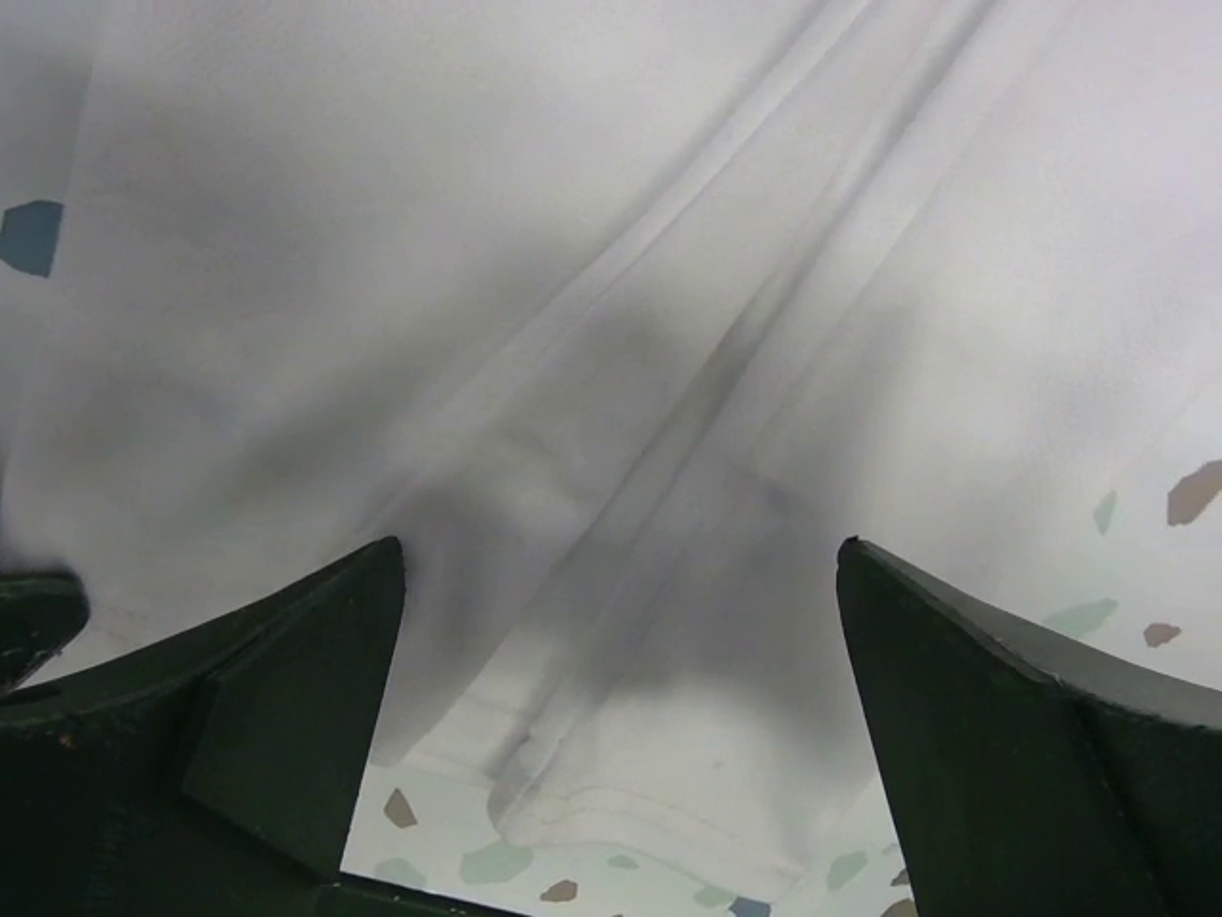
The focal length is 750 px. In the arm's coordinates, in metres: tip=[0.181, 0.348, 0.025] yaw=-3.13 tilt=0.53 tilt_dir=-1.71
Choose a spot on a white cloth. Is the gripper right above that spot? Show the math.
White cloth: at (625, 304)
Where the gripper would land: (613, 527)
Offset right in the image: about 0.002 m
Offset up in the image: about 0.048 m
Image right, in the arm's axes = (cos(yaw), sin(yaw)) = (cos(-3.13), sin(-3.13)) = (-1.000, -0.012)
Image up, in the arm's axes = (-sin(yaw), cos(yaw)) = (0.012, -1.000)
Move = offset right * image right + offset up * image up = 0.002 * (-1.000, -0.012) + 0.048 * (0.012, -1.000) = (-0.001, -0.048) m
New position = tip + move = (0.181, 0.348) + (-0.001, -0.048) = (0.180, 0.300) m
Distance to move = sqrt((-0.001)^2 + (-0.048)^2) = 0.048 m
Lined up (within 0.02 m)? 0.048 >= 0.02, so no
